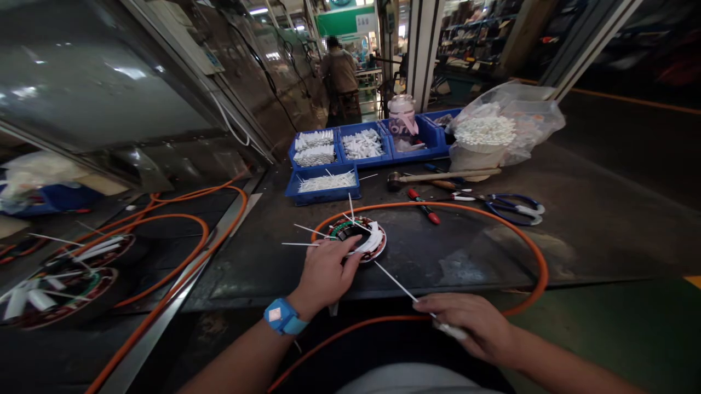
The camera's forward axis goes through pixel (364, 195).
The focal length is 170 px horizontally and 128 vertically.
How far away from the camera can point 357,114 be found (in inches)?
111.19

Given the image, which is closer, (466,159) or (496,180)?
(466,159)

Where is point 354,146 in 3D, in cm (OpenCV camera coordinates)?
(-3.4, -22.3, 58.4)

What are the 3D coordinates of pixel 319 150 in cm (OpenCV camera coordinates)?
(-13.6, -18.4, 52.6)

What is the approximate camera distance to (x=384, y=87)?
1263 mm

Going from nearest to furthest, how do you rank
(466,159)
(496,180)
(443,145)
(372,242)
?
1. (372,242)
2. (466,159)
3. (496,180)
4. (443,145)

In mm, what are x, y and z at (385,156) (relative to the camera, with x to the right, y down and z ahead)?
(66, -160, 536)

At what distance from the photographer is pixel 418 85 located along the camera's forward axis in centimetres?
58.1

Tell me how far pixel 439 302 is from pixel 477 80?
1296 millimetres

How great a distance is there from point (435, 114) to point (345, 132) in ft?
1.15

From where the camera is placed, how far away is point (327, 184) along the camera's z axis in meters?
0.48

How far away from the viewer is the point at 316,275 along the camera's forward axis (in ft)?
0.77

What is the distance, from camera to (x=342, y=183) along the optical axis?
498mm

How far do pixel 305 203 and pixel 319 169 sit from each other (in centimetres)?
15.5

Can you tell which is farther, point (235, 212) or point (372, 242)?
point (235, 212)

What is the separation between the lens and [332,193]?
0.45 metres

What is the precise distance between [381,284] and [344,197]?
0.27m

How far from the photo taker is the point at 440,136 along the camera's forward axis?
52.4 cm

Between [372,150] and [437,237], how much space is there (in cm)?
40.8

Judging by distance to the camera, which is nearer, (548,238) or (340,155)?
(548,238)

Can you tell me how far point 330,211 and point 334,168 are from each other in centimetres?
18.1

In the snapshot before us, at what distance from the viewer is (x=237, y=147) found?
0.58 m

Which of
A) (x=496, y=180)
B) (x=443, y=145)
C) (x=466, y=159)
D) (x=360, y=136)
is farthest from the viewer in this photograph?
(x=360, y=136)
